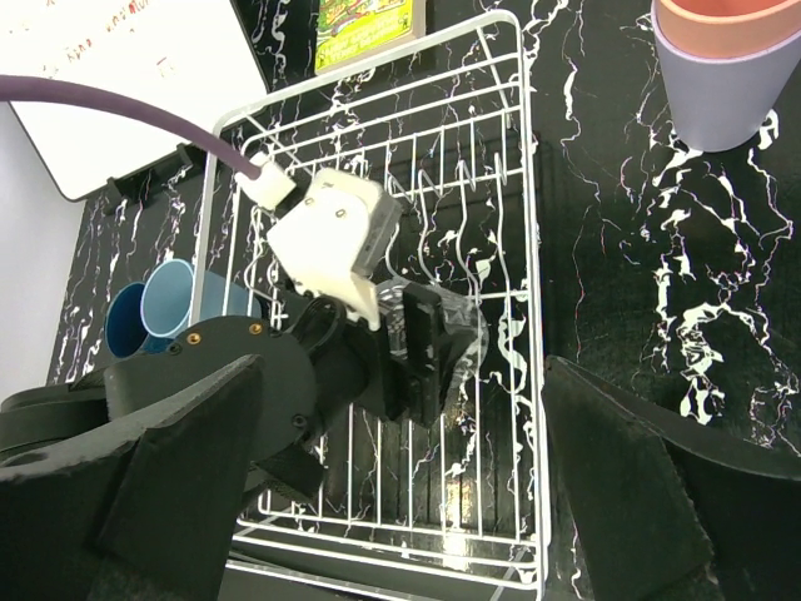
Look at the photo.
[request] Suppose someone mistakenly exchanged the positions of the salmon-pink cup at <705, 28> and the light blue cup at <168, 288>. Would the light blue cup at <168, 288> end up on the right or left of the salmon-pink cup at <705, 28> from this camera's view?
[reply] right
[request] Turned a quarter turn counterclockwise, would the lavender plastic cup at <721, 99> sit above the light blue cup at <168, 288> in the picture?
[reply] yes
[request] Would you be wrong to say the salmon-pink cup at <705, 28> is in neither the centre nor the right of the picture?
[reply] yes
[request] Pushing the lavender plastic cup at <721, 99> leftward: does that bring it nearer the image centre?
[reply] yes
